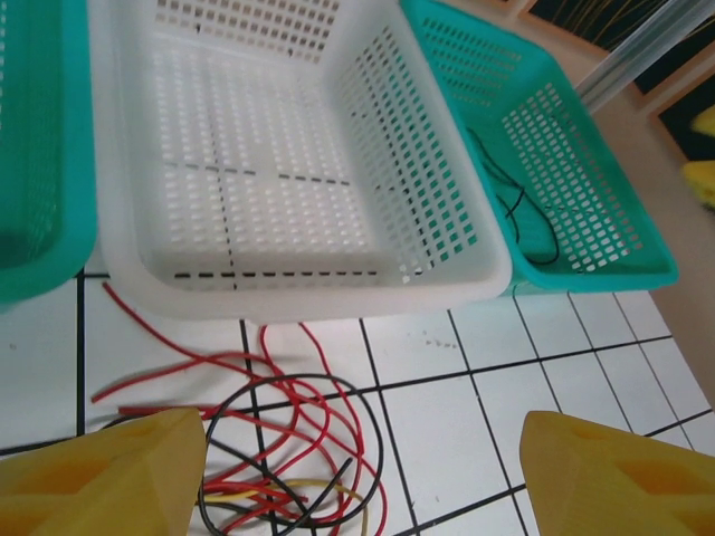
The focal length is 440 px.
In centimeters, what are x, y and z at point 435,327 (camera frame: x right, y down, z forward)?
(7.3, 5.2, 40.3)

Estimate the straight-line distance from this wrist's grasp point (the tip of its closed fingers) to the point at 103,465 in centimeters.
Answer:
4.8

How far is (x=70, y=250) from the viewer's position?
183 mm

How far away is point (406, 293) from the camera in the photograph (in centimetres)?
26.2

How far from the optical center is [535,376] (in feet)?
1.431

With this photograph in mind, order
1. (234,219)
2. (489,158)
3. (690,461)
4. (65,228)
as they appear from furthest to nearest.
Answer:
(489,158), (234,219), (65,228), (690,461)

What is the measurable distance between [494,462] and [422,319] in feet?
0.433

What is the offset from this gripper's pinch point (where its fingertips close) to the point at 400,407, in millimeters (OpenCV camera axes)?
(34, 73, 253)

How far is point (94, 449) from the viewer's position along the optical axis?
2.85 inches

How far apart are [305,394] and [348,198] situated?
7.54 inches

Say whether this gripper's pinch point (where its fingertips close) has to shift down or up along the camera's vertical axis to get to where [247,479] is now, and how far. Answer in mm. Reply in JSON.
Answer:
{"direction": "down", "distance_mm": 95}

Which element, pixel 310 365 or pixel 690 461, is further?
pixel 310 365

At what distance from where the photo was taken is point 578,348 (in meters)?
0.490

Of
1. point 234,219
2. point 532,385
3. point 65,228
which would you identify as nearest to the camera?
point 65,228

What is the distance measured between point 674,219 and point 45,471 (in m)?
0.812

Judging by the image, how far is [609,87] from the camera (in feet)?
2.417

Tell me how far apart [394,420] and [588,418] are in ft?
0.770

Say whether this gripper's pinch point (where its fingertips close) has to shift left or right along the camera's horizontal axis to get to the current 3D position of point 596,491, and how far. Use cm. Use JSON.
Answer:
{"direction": "right", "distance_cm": 3.6}

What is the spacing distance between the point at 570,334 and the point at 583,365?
0.036 m

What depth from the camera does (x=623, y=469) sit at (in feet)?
0.223

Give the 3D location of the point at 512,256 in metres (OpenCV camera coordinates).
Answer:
(0.116, -0.011, 0.327)

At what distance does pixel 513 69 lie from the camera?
0.587 meters

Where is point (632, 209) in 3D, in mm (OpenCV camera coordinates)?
(312, -69, 493)

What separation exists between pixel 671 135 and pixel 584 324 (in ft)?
1.250

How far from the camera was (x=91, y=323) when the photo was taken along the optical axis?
270mm

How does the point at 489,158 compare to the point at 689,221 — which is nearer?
the point at 489,158

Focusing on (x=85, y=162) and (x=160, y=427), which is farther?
(x=85, y=162)
